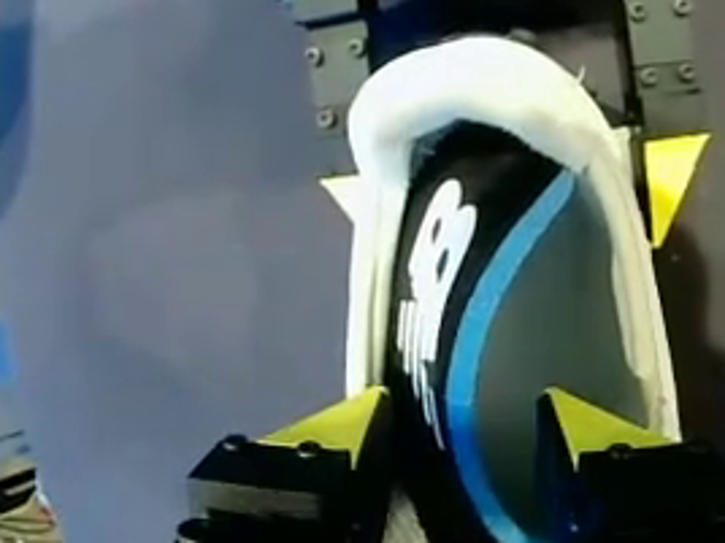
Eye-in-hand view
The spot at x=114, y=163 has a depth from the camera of 289 mm.
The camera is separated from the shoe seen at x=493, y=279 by 116 mm.
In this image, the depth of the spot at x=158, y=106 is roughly 274 mm.
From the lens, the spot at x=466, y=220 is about 127 mm away.
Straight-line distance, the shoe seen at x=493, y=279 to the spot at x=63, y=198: 287 mm.
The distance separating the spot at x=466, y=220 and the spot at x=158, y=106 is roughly 210 mm.
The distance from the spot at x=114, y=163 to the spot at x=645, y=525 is 296 mm.
